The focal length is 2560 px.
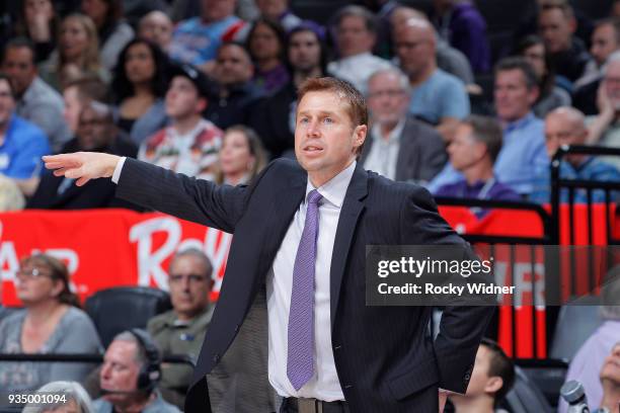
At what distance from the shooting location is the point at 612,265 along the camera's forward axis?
35.3 ft

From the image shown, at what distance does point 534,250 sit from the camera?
13797mm

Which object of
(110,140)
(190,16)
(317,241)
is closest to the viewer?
(317,241)

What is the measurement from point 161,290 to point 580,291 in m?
4.85

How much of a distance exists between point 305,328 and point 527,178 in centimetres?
995

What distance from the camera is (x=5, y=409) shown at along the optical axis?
9.24m

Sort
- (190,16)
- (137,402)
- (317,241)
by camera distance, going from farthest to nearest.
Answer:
(190,16) > (137,402) > (317,241)

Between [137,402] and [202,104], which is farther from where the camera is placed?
[202,104]

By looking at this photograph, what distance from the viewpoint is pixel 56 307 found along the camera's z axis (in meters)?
15.6

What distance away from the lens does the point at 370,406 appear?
7.49 metres

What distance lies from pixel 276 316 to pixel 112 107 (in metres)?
13.4

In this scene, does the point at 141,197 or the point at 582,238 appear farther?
the point at 582,238

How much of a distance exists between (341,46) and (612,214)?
23.2ft

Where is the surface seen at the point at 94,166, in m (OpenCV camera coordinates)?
(-0.67, -0.12, 7.95)

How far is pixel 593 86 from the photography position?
20.4m

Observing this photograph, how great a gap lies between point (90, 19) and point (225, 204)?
1565cm

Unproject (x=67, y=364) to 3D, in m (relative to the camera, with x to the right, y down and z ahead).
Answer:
(-1.34, 0.87, 14.08)

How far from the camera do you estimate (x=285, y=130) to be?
20.0m

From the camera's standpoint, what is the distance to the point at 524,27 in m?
24.0

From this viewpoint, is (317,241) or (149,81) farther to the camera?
(149,81)

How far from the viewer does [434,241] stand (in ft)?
25.3

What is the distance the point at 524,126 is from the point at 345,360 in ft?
35.7

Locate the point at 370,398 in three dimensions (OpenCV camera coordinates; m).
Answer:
(0.18, 0.56, 7.49)
